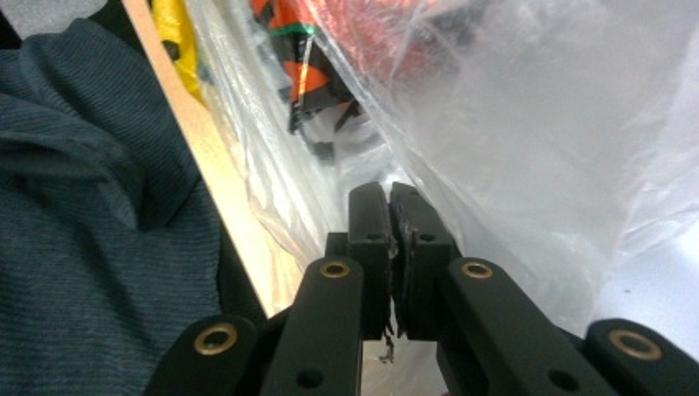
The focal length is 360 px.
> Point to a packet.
x=309, y=76
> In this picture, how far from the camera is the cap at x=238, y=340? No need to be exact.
no cap in view
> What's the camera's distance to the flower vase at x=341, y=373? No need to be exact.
flower vase not visible
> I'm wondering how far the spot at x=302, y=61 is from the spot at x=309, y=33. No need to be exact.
1 centimeter
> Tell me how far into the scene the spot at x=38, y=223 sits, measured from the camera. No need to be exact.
20 centimeters
